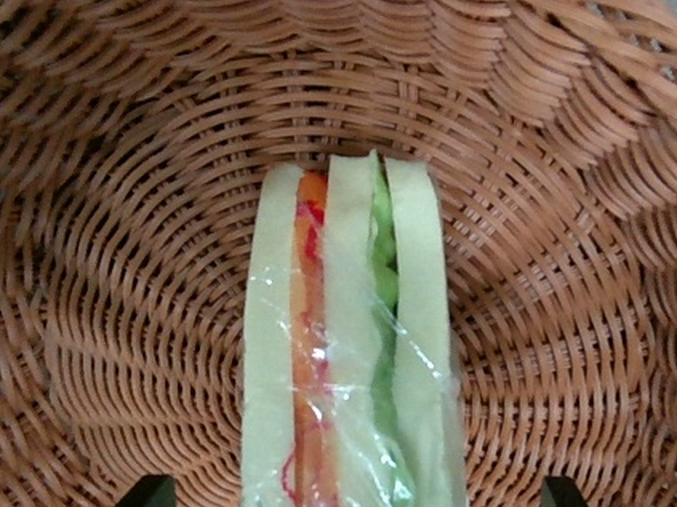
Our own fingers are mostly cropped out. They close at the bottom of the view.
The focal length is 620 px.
* **fingertips to the basket at (104, 82):** 5 inches
